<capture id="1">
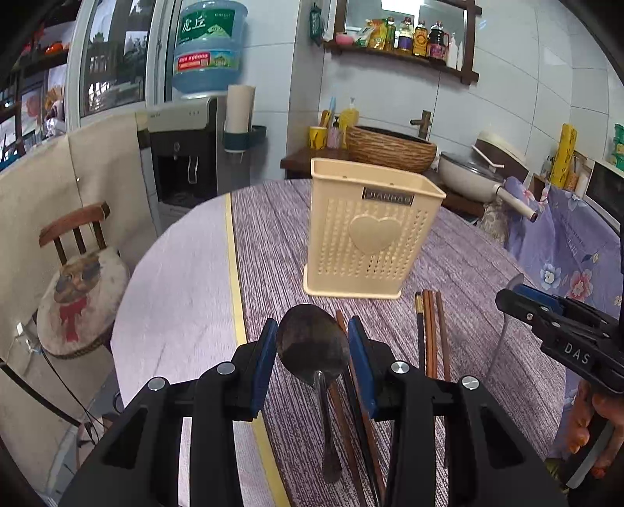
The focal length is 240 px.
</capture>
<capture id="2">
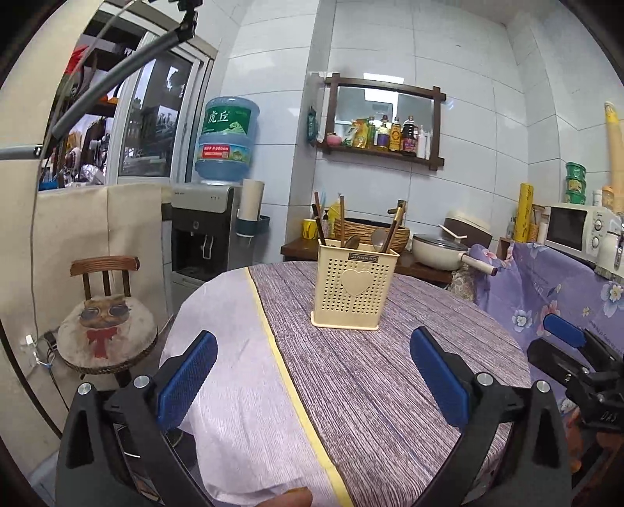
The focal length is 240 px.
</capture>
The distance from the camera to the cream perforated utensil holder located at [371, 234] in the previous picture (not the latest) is 245 mm.
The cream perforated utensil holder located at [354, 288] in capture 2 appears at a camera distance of 416 mm.
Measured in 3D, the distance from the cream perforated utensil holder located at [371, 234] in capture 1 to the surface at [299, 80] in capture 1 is 876 mm.
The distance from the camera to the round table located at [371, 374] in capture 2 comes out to 315 mm.
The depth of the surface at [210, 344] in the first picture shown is 227 mm.
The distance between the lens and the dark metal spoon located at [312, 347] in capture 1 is 114 mm.
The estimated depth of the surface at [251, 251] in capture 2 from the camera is 1164 mm.
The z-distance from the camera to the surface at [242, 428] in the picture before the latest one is 163 mm.
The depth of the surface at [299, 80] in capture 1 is 757 mm.
